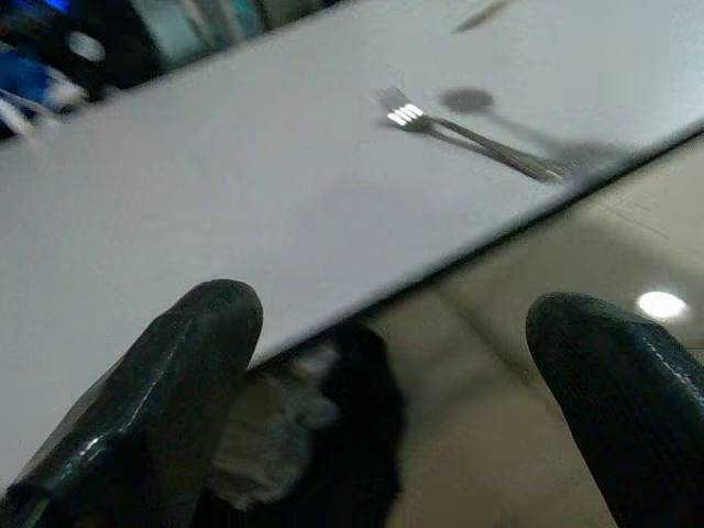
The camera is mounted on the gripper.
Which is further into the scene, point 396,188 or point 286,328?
point 396,188
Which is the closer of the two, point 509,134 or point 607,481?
point 607,481
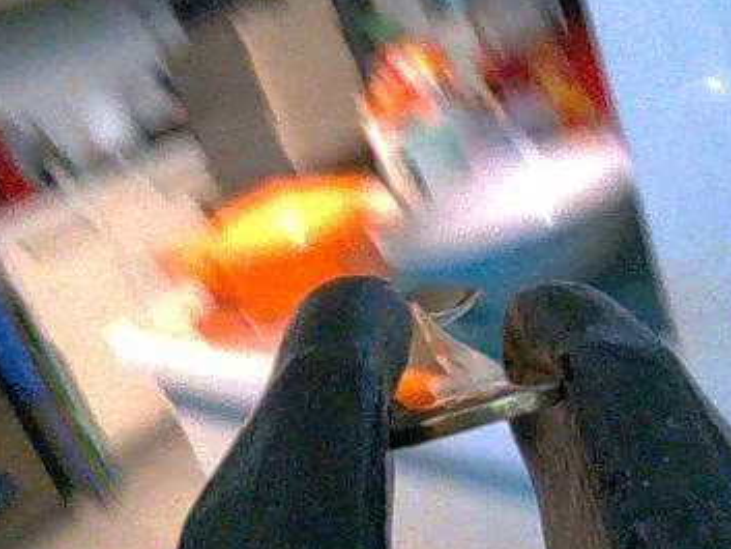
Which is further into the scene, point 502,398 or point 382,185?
point 382,185
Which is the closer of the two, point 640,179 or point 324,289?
point 324,289
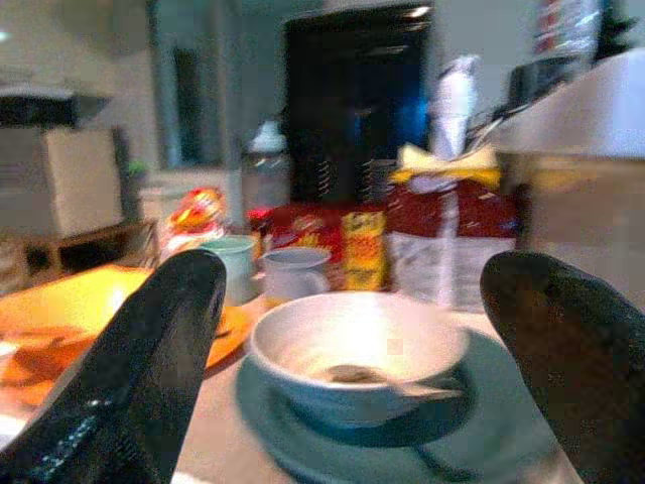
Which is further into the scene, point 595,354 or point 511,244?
point 511,244
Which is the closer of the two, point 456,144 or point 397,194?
point 397,194
